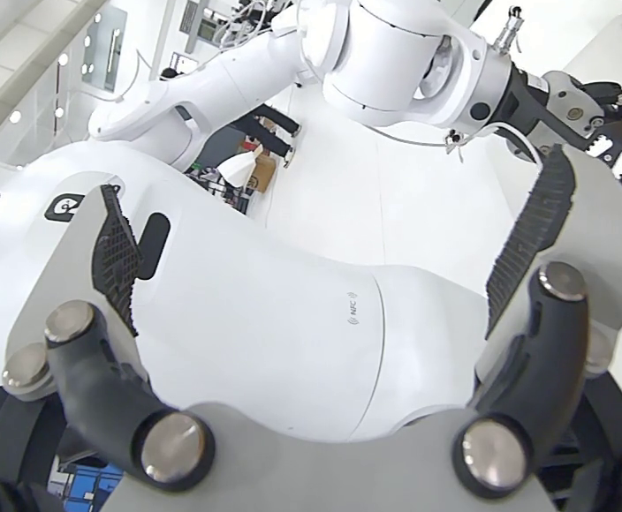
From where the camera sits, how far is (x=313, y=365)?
459 mm

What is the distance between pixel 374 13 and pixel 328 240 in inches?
121.48

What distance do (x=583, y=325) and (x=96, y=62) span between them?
6453 mm

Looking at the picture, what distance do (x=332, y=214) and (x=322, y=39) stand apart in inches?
121.42

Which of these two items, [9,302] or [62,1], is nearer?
[9,302]

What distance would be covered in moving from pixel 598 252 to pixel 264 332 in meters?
0.391

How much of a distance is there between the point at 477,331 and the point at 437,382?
0.279 ft

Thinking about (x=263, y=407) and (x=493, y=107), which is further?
(x=263, y=407)

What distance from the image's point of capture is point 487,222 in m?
1.630

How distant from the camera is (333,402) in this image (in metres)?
0.459

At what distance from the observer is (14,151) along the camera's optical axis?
5043 millimetres

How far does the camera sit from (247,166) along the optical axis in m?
4.877

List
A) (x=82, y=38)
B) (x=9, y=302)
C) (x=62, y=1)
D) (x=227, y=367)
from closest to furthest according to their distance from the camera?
(x=9, y=302), (x=227, y=367), (x=62, y=1), (x=82, y=38)

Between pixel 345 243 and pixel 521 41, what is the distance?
2.428 meters

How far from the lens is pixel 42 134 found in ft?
17.789

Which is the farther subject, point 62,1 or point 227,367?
point 62,1

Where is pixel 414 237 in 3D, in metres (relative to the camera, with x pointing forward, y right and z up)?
(2.148, 0.497, 0.082)

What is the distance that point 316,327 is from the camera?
471mm

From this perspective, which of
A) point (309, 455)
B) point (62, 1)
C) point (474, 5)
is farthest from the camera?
point (62, 1)

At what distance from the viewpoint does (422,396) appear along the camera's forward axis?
18.81 inches

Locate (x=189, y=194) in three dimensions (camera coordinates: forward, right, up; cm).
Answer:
(47.1, -13.8, 6.6)

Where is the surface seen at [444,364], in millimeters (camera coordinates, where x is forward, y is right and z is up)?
(487, 142, -119)

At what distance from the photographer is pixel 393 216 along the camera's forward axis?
2.429 metres
